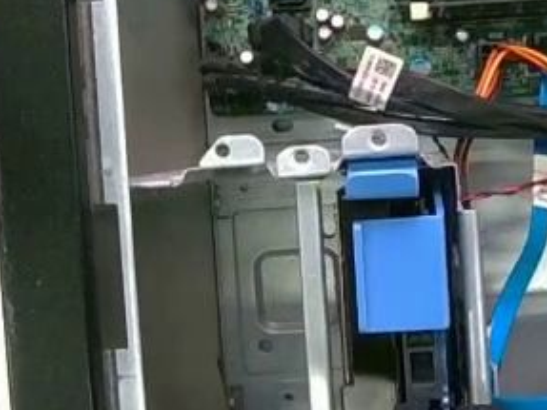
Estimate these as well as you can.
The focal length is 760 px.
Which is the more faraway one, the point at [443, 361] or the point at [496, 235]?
the point at [496, 235]
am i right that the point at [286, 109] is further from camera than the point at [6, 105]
yes
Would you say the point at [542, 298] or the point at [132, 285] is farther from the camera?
the point at [542, 298]
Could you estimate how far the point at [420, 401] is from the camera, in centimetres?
18.0 centimeters
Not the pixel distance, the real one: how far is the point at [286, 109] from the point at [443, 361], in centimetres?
16.0 centimeters
